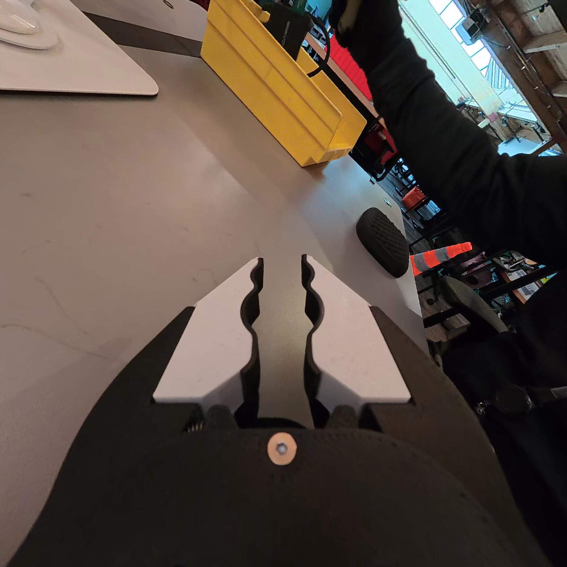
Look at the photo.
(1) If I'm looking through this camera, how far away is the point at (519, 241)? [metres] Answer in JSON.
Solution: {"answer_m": 0.36}
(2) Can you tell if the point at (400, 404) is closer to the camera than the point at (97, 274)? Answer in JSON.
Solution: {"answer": true}
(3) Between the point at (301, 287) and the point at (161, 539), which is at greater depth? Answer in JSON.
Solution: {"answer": "point at (301, 287)"}
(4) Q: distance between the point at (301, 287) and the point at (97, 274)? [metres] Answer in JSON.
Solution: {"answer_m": 0.17}
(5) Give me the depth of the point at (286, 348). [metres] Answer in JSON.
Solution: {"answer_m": 0.20}
